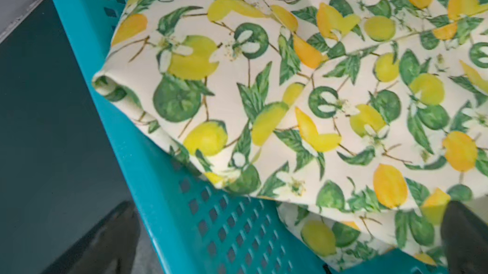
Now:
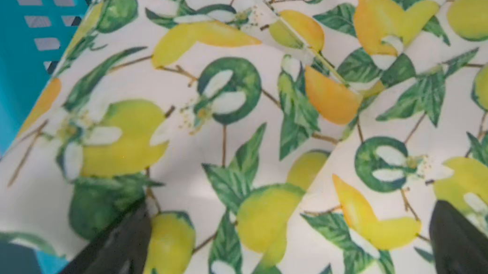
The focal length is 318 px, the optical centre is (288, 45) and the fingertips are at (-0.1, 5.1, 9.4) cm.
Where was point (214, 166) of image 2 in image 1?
[243, 85]
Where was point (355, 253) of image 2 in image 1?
[303, 153]
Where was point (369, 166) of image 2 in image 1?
[316, 103]
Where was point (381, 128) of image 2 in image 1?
[325, 81]
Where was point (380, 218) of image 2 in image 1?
[320, 132]
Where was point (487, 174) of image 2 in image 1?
[376, 115]
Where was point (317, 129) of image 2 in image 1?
[299, 70]
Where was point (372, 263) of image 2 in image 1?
[312, 160]
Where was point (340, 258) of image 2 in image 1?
[294, 157]
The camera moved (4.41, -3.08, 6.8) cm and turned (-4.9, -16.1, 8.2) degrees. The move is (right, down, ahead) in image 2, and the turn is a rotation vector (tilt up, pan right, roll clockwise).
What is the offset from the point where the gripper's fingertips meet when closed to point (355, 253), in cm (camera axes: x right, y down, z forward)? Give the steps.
Match in image 1: (303, 153)
Lens distortion: small
Without the rotation = (303, 153) rotated by (4.9, 16.1, -8.2) degrees = (409, 119)
Shift in y = 119 - 253 = -134 px
Pixels from centre = 119 - 45 = 74 px
Depth = (focal length · move down - pixels from centre · move ahead) / shift = (318 · (-3.08) - 74 · 6.8) / (-134) = (-979.44 - 503.2) / (-134) = -1482.64 / (-134) = 11.1 cm
Right of the camera ≈ 2.3 cm
Down from the camera ≈ 6.8 cm
From the fingertips = (right, down, depth) - fingertips = (2.3, 6.8, 11.1) - (-0.1, 5.1, 9.4) = (2.4, 1.7, 1.7) cm
Would the fingertips close on that exact spot? no
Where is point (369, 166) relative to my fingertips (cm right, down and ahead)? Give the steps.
Match in image 1: (316, 103)
Lens distortion: small
Without the rotation = (316, 103) rotated by (4.9, 16.1, -8.2) degrees = (416, 67)
Shift in y = 67 - 166 = -99 px
Pixels from centre = 67 - 45 = 22 px
Depth = (focal length · move down - pixels from centre · move ahead) / shift = (318 · (-3.08) - 22 · 6.8) / (-99) = (-979.44 - 149.6) / (-99) = -1129.04 / (-99) = 11.4 cm
Right of the camera ≈ 2.9 cm
Down from the camera ≈ 4.1 cm
From the fingertips = (right, down, depth) - fingertips = (2.9, 4.1, 11.4) - (-0.1, 5.1, 9.4) = (3.0, -1.0, 2.0) cm
Would the fingertips close on that exact spot? no
